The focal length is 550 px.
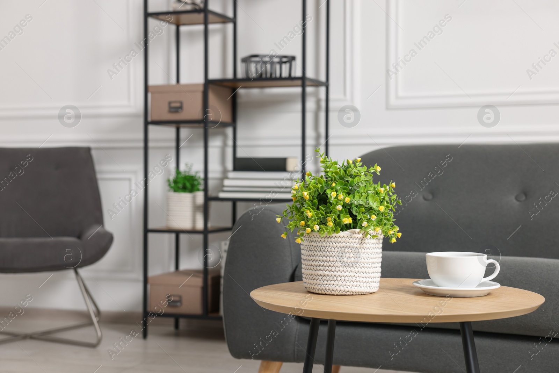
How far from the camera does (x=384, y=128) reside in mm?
2664

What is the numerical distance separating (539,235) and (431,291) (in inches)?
46.5

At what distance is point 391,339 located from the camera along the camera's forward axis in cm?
157

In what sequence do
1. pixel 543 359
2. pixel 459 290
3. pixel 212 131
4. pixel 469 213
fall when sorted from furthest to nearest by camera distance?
pixel 212 131 > pixel 469 213 > pixel 543 359 > pixel 459 290

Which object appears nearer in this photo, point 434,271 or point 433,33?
point 434,271

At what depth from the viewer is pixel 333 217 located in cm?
104

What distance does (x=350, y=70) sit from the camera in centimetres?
271

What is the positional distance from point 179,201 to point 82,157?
0.60m

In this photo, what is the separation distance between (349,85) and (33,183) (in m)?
1.68

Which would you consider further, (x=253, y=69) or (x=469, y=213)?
(x=253, y=69)

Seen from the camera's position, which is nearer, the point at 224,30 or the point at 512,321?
the point at 512,321

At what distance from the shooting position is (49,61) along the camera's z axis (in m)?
3.20

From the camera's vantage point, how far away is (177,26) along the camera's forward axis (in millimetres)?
2945

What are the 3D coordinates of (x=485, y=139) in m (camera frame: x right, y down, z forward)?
(0.94, -0.21, 2.51)

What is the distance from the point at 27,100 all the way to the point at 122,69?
25.3 inches

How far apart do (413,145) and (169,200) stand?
1193 mm

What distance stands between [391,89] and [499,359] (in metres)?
1.48

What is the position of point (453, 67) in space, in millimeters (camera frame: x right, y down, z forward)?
(807, -552, 2555)

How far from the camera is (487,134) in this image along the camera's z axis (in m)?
2.50

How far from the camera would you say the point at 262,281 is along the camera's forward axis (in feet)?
5.39

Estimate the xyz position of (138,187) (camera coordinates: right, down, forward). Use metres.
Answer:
(-0.78, 0.01, 3.05)

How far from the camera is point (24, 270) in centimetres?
238

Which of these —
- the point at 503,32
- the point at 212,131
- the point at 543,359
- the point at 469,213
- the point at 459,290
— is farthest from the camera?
the point at 212,131
